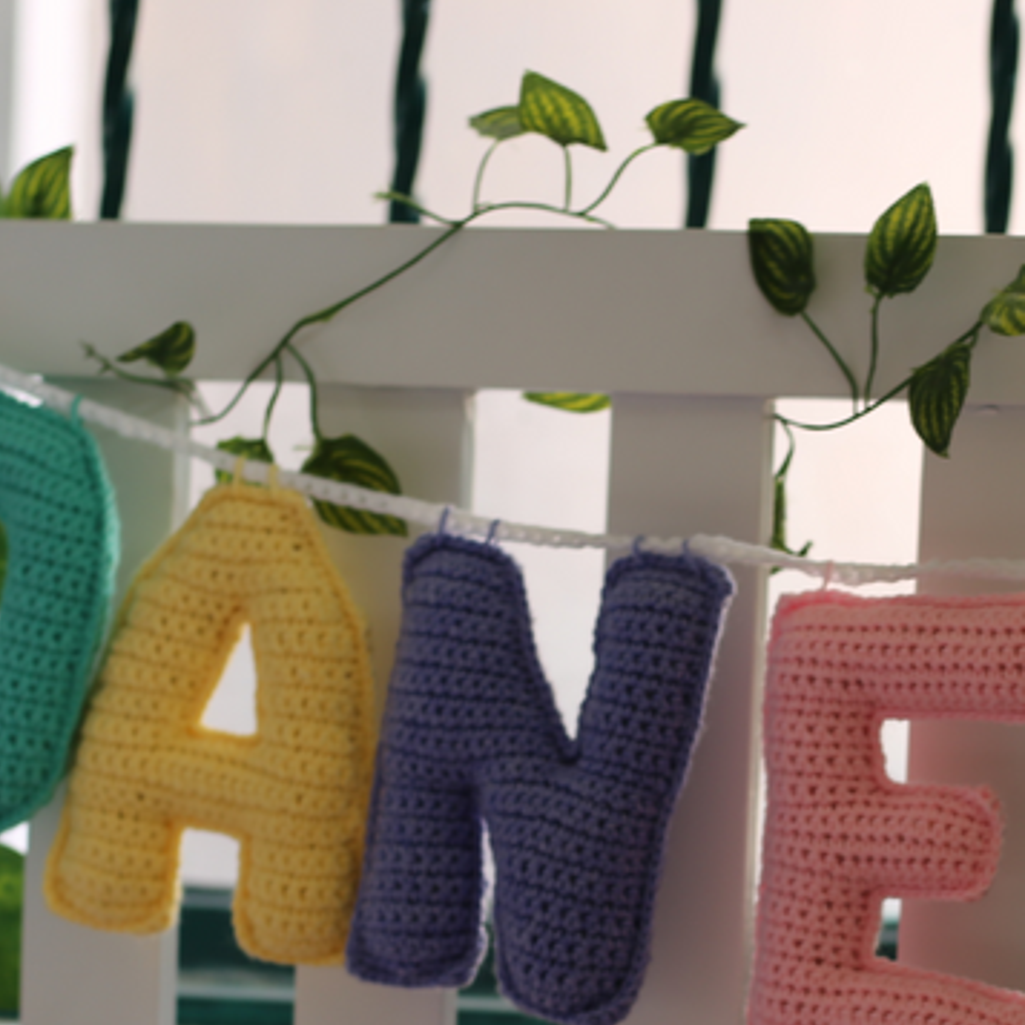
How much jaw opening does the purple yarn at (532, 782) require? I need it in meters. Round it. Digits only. 0.09
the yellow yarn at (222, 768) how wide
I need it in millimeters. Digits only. 93
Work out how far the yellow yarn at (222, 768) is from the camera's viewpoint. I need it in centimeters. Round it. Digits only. 74
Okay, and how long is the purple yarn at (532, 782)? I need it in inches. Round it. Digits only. 6
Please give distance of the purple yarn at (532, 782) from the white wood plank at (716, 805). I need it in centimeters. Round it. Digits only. 7
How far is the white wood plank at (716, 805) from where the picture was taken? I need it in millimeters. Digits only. 740
